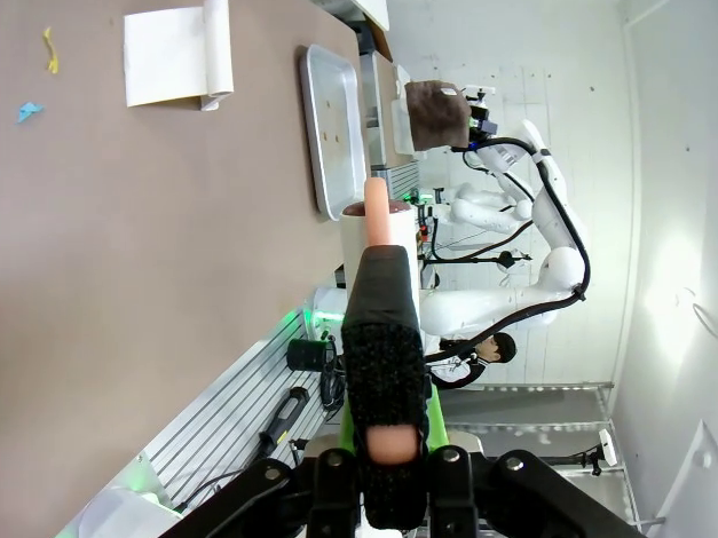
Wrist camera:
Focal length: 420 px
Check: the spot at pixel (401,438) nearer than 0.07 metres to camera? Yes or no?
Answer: No
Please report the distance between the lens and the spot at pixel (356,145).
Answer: About 1.017 metres
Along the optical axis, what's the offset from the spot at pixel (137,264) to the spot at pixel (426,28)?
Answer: About 2.871 metres
